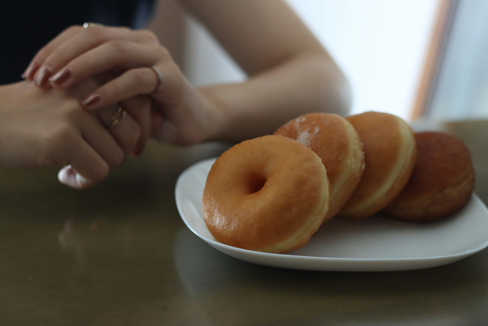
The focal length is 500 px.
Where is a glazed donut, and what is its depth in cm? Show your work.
Position in the image: (266, 195)
Opposite edges: (204, 213), (326, 178)
Apparent size = sqrt((326 - 204)^2 + (213 - 178)^2) = 127 px
True size ≈ 8.7 cm
Distance = focal length * true size / apparent size = 500 * 8.7 / 127 = 34.3 cm
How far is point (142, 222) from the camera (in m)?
0.410
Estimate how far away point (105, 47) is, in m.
0.444
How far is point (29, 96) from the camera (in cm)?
44.3
